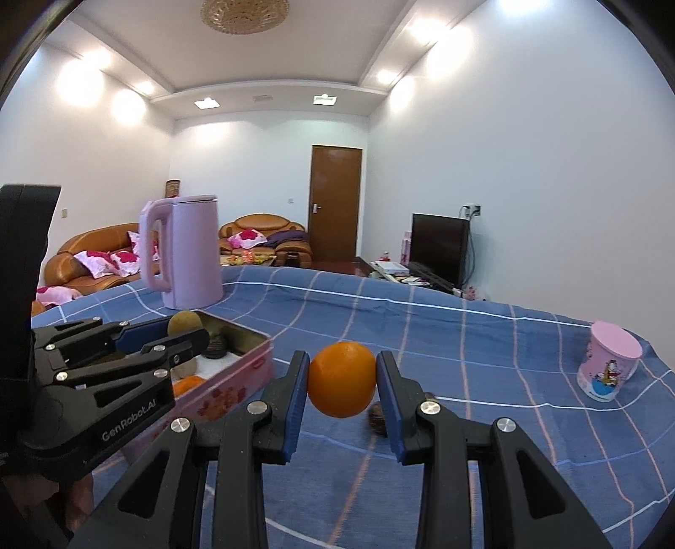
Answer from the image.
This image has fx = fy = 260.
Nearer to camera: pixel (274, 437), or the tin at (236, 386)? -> Pixel (274, 437).
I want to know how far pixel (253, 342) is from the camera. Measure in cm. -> Roughly 29.2 cm.
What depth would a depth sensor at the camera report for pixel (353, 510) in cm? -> Roughly 13.0 cm.
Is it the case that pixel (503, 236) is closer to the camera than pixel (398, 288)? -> No.
